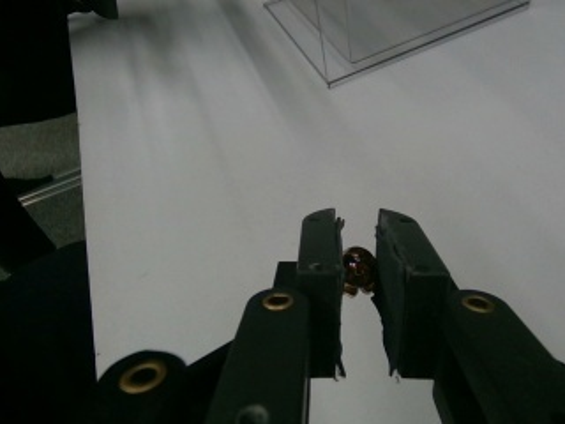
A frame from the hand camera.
viewer distance to the white table at (516, 177) - 21.1 centimeters
pixel (262, 25) range from camera - 36.7 centimeters
closer to camera (pixel (216, 212) vs pixel (27, 143)) - pixel (216, 212)
camera range to pixel (408, 242) - 8.2 centimeters
camera range to pixel (105, 57) - 39.3 centimeters
